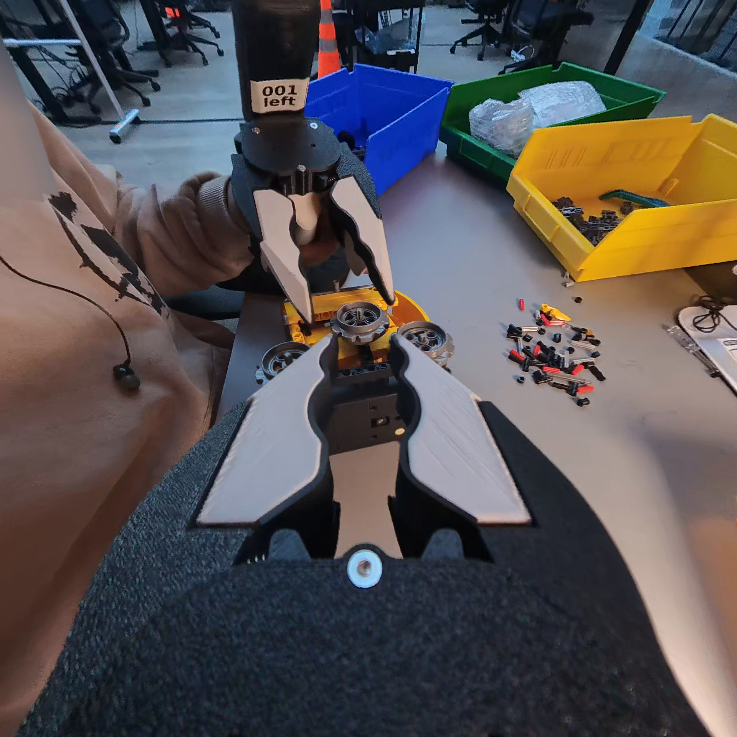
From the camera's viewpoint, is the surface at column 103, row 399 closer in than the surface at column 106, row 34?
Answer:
Yes.
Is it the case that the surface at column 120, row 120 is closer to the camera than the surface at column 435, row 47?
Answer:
Yes.
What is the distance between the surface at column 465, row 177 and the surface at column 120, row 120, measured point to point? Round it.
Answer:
336 cm.
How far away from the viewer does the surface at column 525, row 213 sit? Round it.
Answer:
44 cm.
